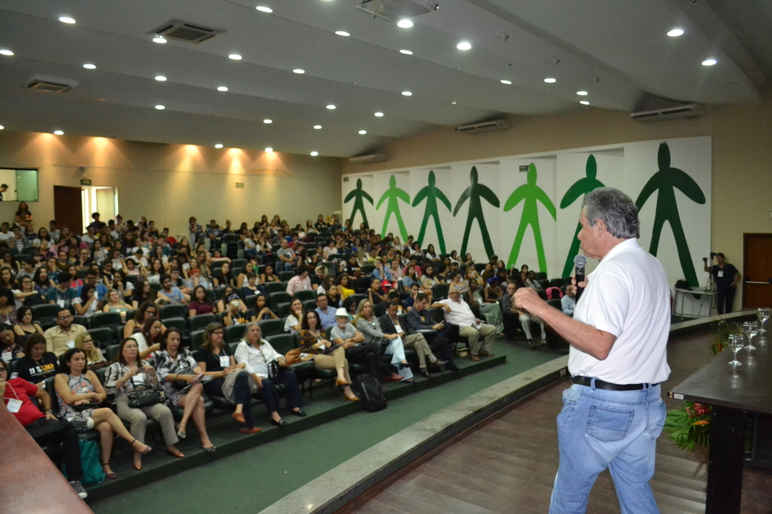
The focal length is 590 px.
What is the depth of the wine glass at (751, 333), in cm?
372.5
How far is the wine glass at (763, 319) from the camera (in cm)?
449.2
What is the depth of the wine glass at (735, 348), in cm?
326.6
